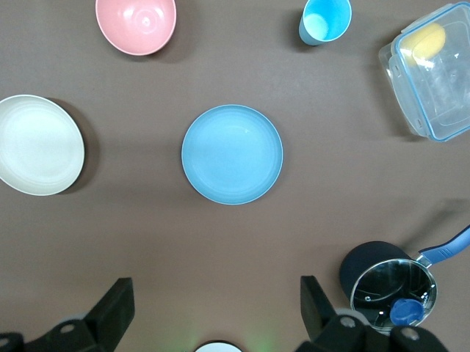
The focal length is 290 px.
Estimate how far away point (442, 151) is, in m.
0.572
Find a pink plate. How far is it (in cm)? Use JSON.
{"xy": [137, 26], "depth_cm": 52.1}
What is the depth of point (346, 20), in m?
0.487
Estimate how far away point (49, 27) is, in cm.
52.3
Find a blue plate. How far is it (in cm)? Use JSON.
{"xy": [232, 146], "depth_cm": 56.6}
